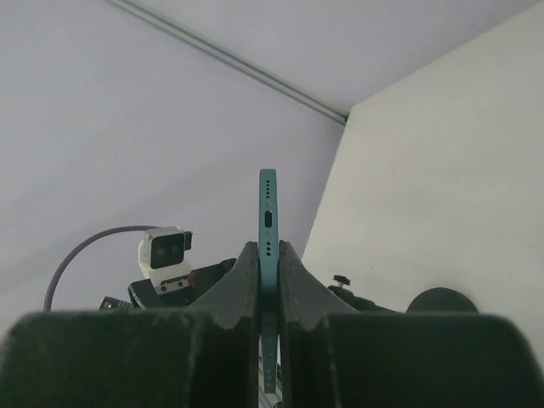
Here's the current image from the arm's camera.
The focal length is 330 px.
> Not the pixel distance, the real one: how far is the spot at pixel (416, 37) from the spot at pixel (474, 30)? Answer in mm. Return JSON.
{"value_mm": 96}
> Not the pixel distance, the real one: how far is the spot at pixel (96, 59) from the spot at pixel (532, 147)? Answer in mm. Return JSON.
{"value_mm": 875}
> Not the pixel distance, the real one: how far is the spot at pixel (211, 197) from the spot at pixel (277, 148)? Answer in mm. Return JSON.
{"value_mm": 234}
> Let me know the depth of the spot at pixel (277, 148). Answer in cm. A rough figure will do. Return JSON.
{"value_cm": 94}
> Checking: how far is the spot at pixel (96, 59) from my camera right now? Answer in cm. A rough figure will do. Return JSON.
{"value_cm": 78}
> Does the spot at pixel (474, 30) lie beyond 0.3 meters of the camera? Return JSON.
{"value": true}
